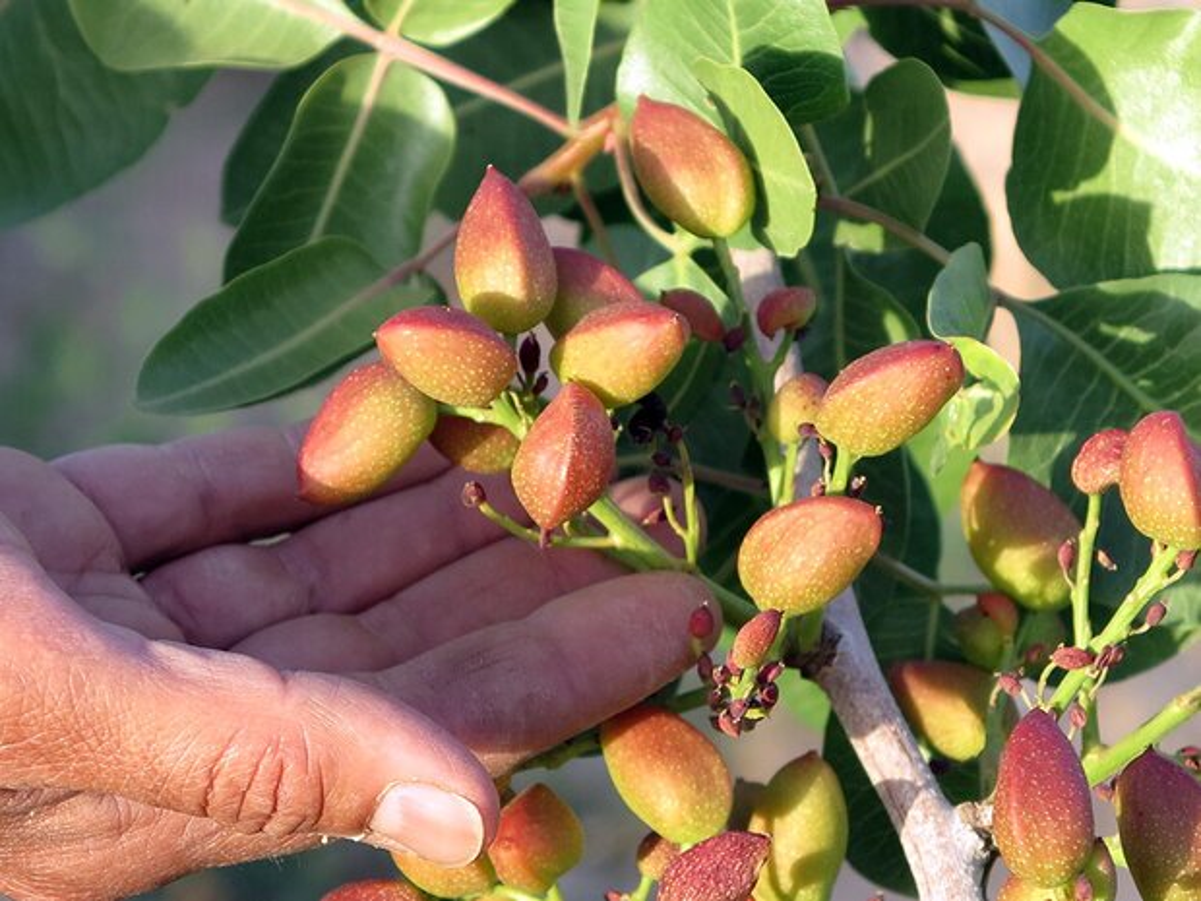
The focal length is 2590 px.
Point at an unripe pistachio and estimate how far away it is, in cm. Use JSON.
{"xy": [1043, 805], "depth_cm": 33.5}
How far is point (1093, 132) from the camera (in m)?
0.405
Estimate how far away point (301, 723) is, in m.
0.349
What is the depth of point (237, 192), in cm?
48.7
